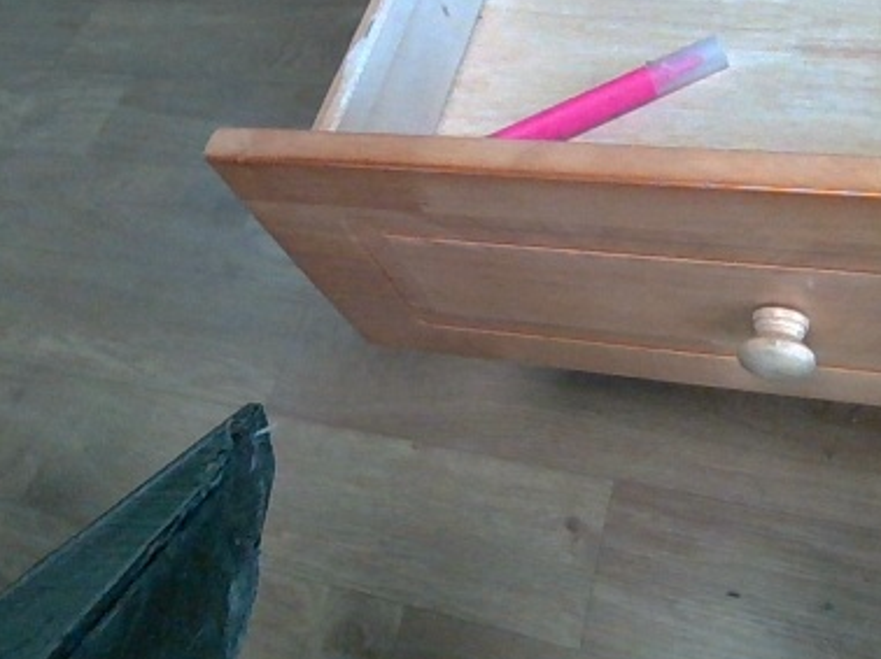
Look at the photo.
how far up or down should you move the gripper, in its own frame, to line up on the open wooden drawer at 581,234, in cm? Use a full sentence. For the arm to point straight at the open wooden drawer at 581,234, its up/down shift in the tool frame is 8 centimeters down.
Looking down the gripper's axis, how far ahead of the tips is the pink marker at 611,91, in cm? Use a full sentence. Only counting the approach direction, the pink marker at 611,91 is forward of the fingertip plane by 31 centimeters.
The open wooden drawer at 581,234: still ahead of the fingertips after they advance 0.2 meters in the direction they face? No
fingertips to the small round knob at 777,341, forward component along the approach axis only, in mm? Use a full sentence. Ignoring sideways offset, the small round knob at 777,341 is ahead of the fingertips along the gripper's axis by 158 millimeters.
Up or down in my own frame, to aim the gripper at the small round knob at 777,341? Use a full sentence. To aim directly at the small round knob at 777,341, the end effector must shift, in its own frame, down.
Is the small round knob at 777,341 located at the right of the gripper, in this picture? Yes
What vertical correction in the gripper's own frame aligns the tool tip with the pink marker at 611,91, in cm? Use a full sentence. The up/down offset of the pink marker at 611,91 from the tool axis, in gripper coordinates, is 9 centimeters down.
